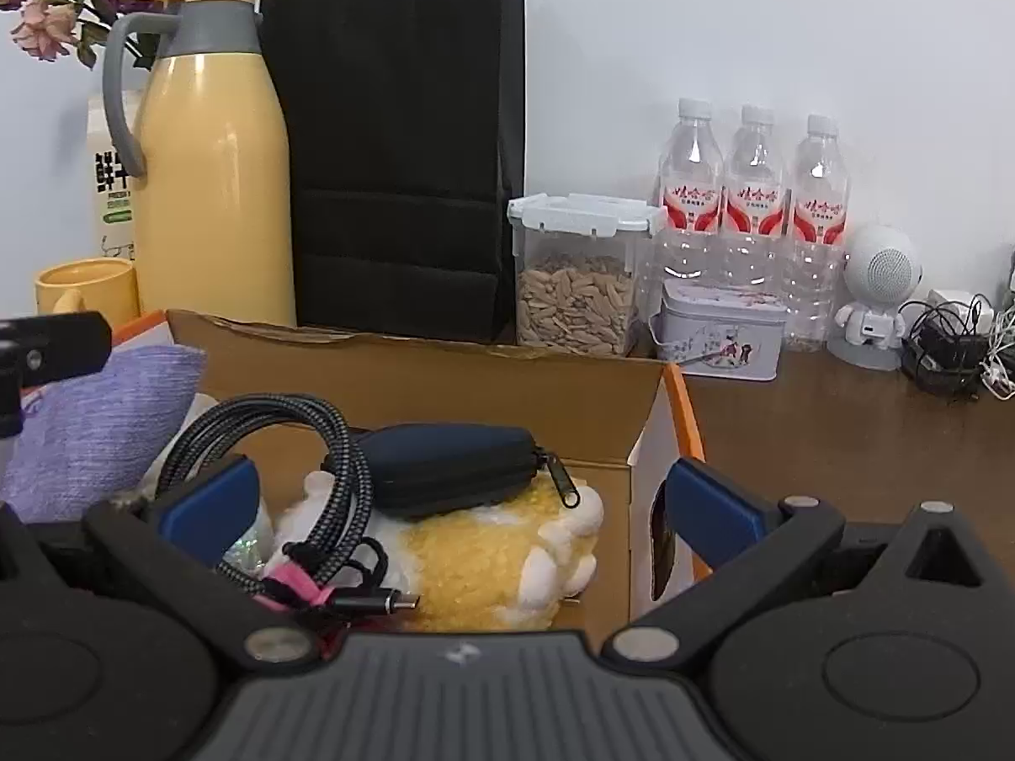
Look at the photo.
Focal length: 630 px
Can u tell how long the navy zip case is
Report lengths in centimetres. Around 6.8 cm, longest side.
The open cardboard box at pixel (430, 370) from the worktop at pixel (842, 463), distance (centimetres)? roughly 27.8 cm
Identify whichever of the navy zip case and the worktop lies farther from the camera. My answer is the worktop.
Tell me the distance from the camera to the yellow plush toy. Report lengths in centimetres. Looks like 19.8 cm.
